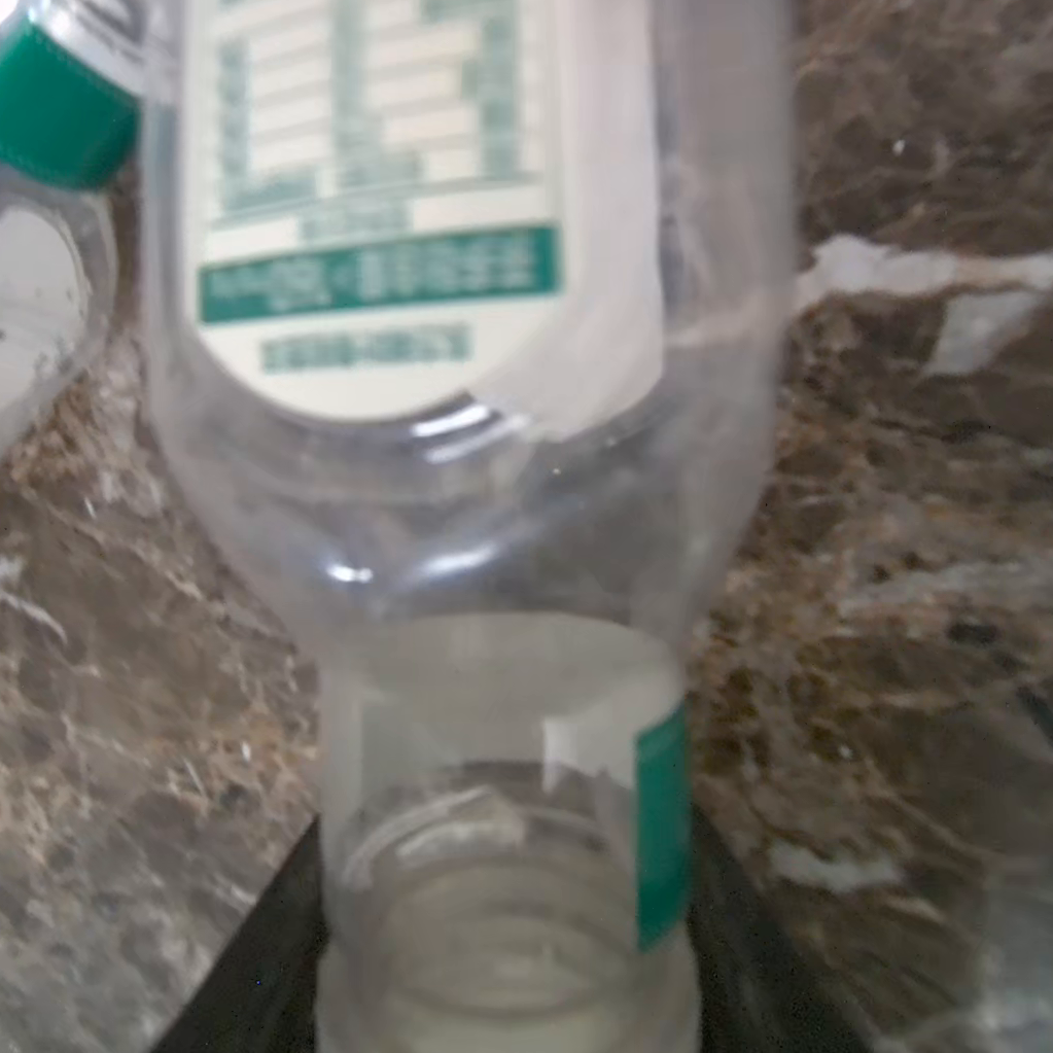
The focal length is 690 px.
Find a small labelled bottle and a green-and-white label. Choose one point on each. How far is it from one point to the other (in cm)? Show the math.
Small labelled bottle: at (466, 166), depth: about 5.3 cm
Green-and-white label: at (378, 243), depth: about 5.3 cm
Difference in the image plane: about 0.9 cm
Depth difference = 5.3 - 5.3 = 0.0 cm
Total distance = sqrt(difference in the image plane^2 + depth difference^2) = sqrt(0.9^2 + 0.0^2) = 0.9 cm
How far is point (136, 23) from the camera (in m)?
0.09
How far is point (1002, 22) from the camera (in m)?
0.09
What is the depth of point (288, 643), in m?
0.12
